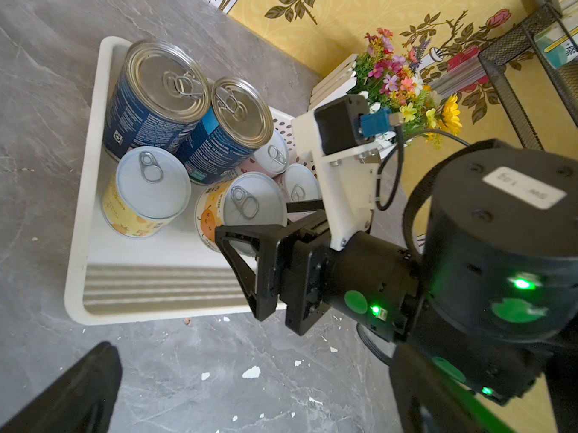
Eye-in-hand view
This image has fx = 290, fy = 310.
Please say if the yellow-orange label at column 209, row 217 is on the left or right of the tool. Left.
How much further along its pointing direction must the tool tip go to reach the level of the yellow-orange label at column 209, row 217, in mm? 172 mm.
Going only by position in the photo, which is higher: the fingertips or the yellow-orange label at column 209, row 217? The yellow-orange label at column 209, row 217.
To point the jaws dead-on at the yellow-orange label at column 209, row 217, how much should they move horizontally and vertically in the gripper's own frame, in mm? Left 38 mm, down 50 mm.
